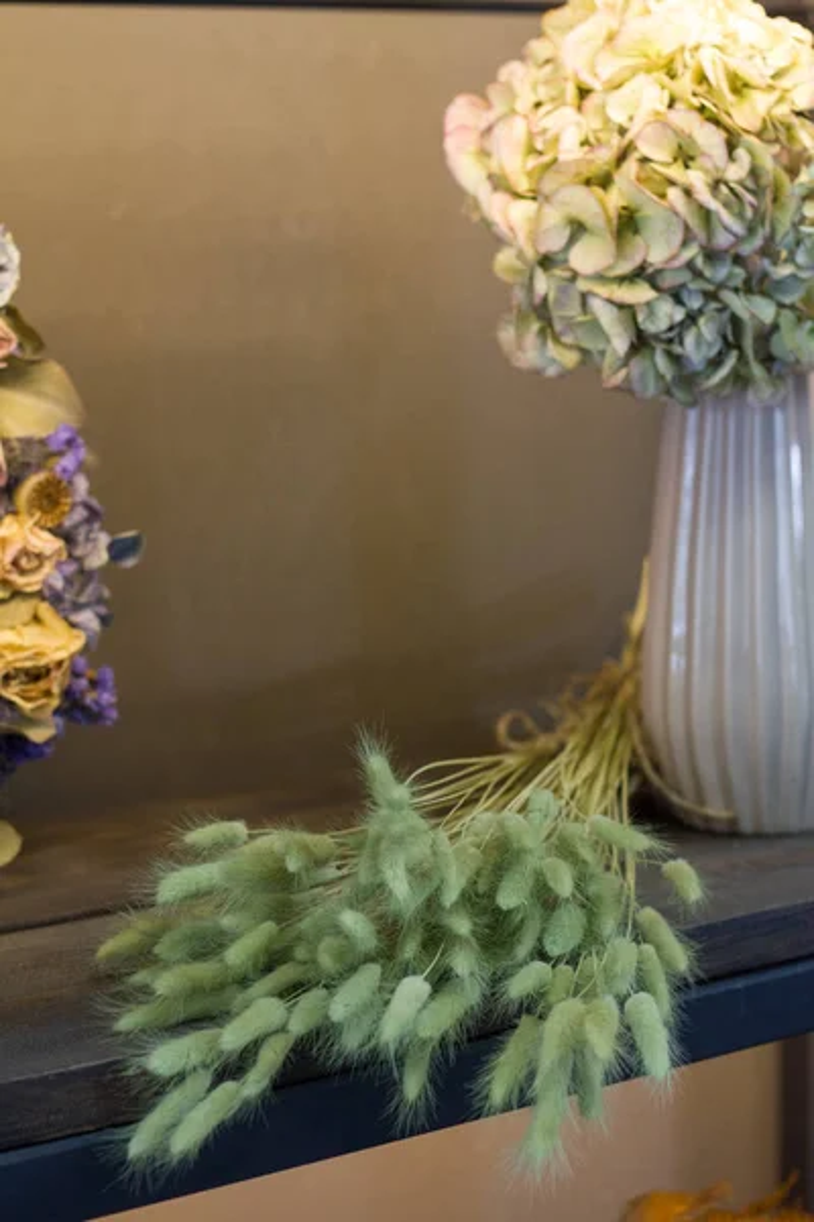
**Question:** Depth estimate for the fluffy green seed head at (x=167, y=1119), please. Answer in mm. A rough figure will do. Just the number.
**Answer:** 811

**Question:** I'm curious how long the fluffy green seed head at (x=167, y=1119) is. Answer in mm. A rough figure will do. Just the number.
**Answer:** 45

